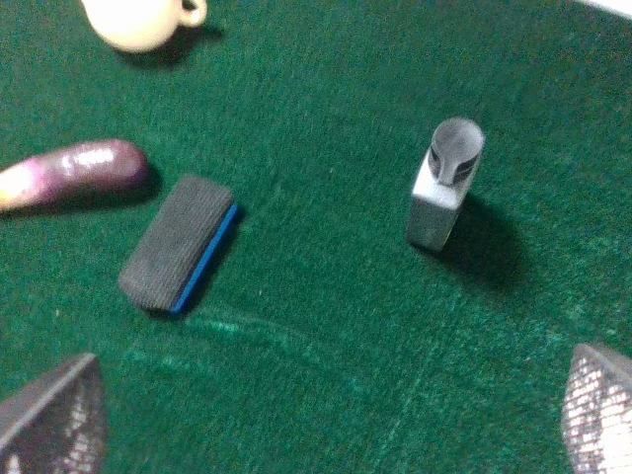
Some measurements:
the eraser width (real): 59 millimeters.
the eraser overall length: 121 millimeters.
